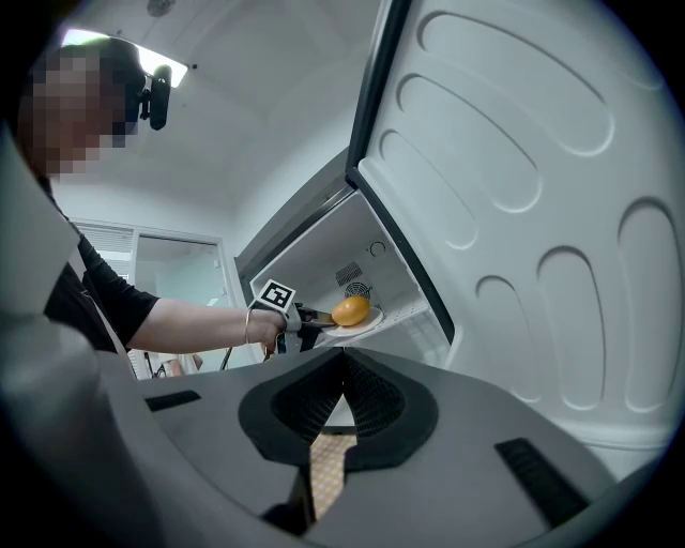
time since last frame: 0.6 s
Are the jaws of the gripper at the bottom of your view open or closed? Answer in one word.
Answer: Closed
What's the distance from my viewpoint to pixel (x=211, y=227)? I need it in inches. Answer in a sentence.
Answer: Its depth is about 64.7 in.
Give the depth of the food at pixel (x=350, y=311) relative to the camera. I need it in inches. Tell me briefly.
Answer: Around 13.9 in.
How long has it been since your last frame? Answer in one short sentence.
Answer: It has been 0.6 seconds since my last frame.
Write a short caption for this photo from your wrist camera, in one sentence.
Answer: A person reaches into an open fridge-like compartment with a hand-held gripper beside a rounded orange object on a white plate.
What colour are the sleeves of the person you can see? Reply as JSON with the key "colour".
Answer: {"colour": "black"}
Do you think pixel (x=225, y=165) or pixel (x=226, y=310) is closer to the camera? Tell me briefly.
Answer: pixel (x=226, y=310)
